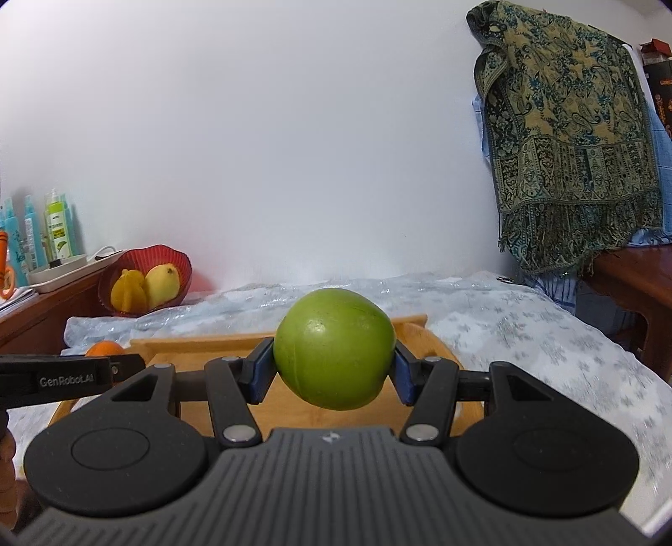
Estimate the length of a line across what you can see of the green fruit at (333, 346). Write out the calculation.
Physical size ≈ 4.7 cm
Edges: (313, 404), (353, 292)
Size in pixels = √((353 - 313)² + (404 - 292)²) = 119 px
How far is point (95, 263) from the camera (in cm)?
54.6
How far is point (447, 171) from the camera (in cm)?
63.2
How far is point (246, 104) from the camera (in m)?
0.602
